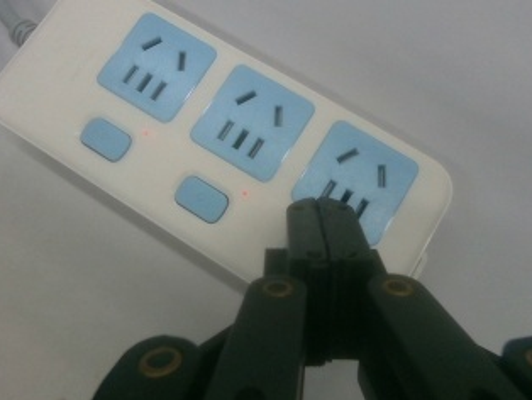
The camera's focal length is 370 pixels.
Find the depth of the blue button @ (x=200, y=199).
127 mm
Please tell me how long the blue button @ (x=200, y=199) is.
18 mm
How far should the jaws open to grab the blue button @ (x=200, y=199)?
12 mm
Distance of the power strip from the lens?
131 mm
